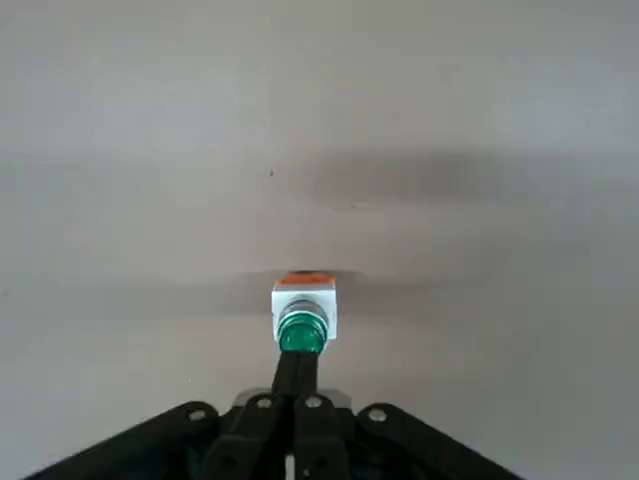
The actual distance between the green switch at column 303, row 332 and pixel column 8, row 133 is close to 22.0 centimeters.
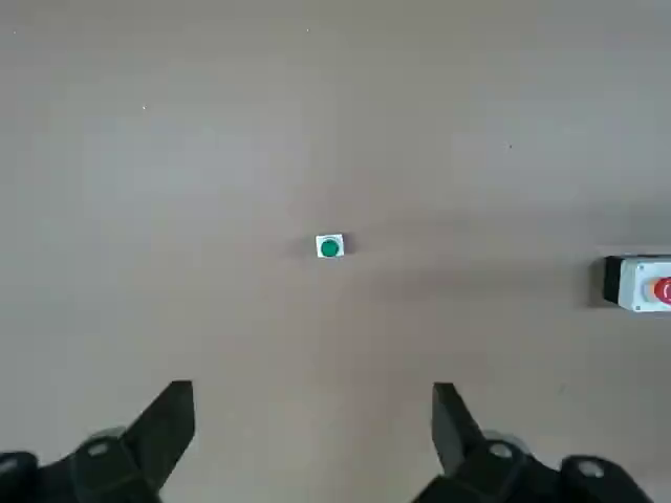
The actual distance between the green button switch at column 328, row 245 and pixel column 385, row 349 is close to 20.1 centimeters.
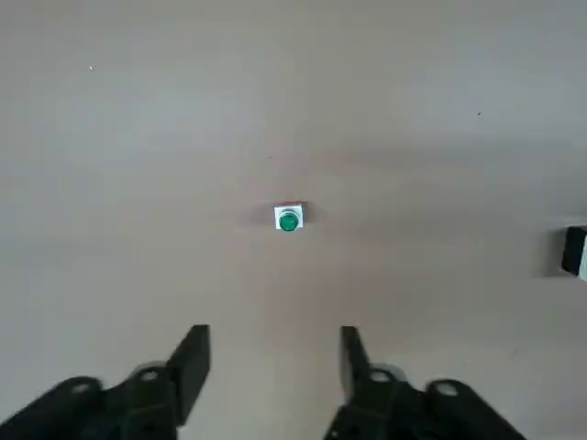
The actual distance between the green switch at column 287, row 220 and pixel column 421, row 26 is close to 30.9 centimeters.
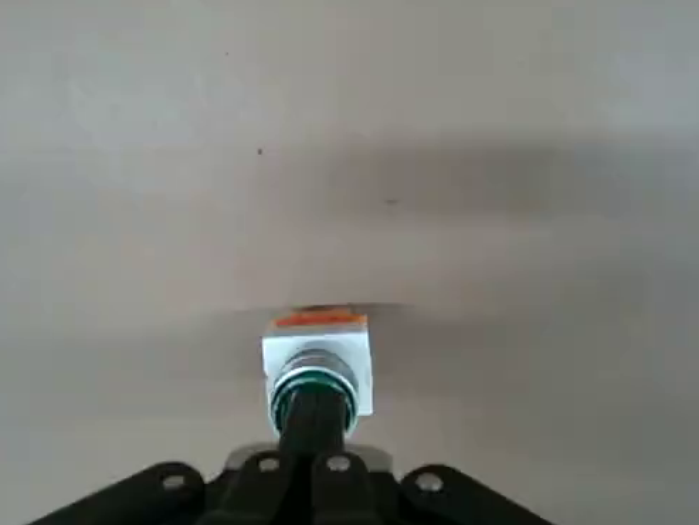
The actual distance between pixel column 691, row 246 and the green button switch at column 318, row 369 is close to 16.5 centimeters.
